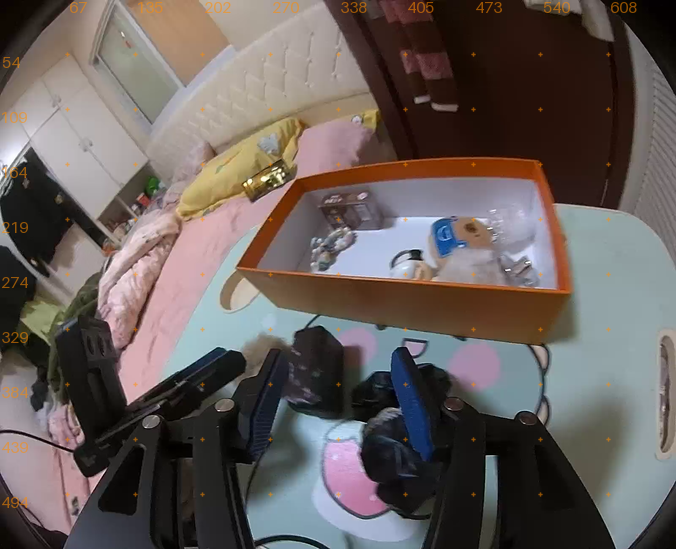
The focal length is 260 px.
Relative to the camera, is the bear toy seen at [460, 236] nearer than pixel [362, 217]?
Yes.
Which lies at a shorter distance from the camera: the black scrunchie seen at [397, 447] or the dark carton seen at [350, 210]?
black scrunchie
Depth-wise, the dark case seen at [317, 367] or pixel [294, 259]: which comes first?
dark case seen at [317, 367]
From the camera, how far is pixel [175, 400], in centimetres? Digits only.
12.0
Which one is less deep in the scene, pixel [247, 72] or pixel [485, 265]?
pixel [485, 265]
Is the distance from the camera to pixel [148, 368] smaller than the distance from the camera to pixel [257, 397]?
No.
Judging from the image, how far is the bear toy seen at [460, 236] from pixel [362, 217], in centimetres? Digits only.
10.6
